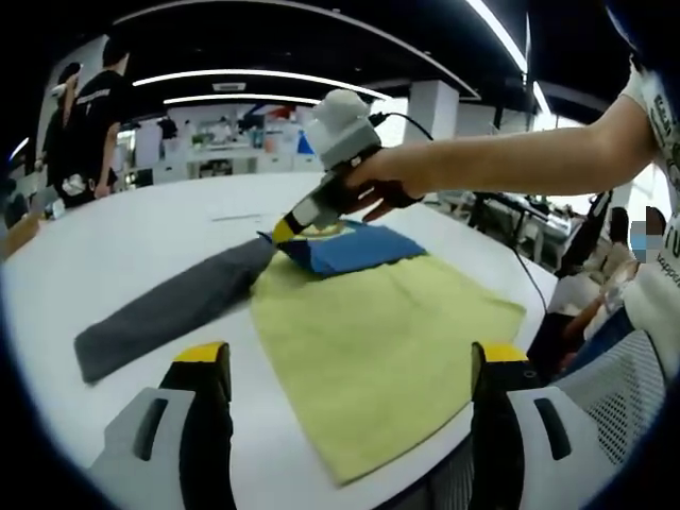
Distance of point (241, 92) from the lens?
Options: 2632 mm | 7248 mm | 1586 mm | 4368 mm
4368 mm
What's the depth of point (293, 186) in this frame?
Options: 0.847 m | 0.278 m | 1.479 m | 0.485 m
0.847 m
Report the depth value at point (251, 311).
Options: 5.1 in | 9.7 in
9.7 in
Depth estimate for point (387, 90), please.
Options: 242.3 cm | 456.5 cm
456.5 cm
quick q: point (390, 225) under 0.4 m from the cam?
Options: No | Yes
No
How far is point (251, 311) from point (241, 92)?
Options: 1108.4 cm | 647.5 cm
647.5 cm
